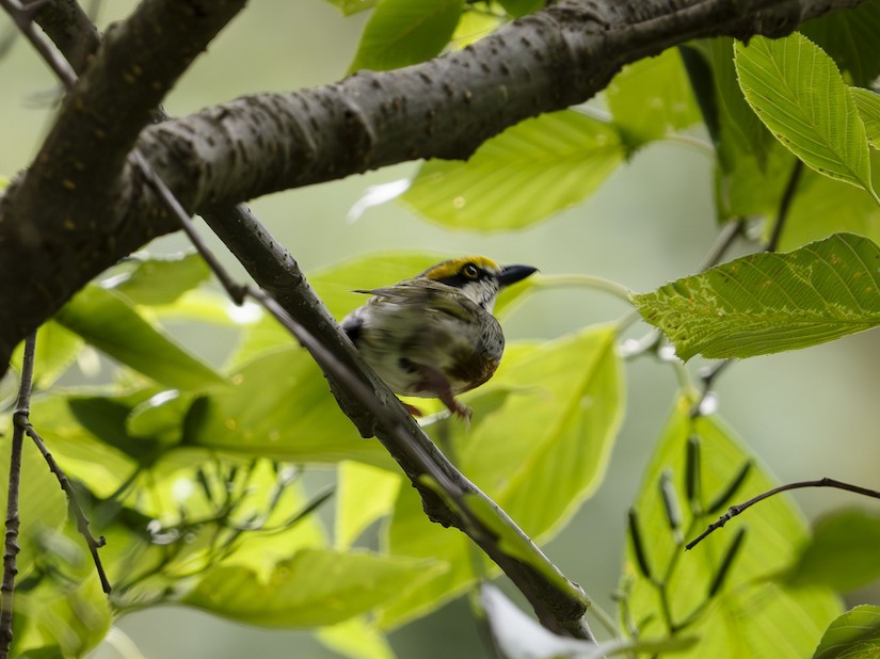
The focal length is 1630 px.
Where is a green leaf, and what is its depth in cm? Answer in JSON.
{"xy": [521, 454], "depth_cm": 48.1}
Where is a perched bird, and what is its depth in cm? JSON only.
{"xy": [434, 327], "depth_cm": 46.5}
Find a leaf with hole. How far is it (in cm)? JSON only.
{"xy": [781, 300], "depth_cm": 34.2}
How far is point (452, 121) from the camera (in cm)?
30.3
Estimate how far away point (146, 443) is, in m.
0.409
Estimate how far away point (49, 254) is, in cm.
27.0
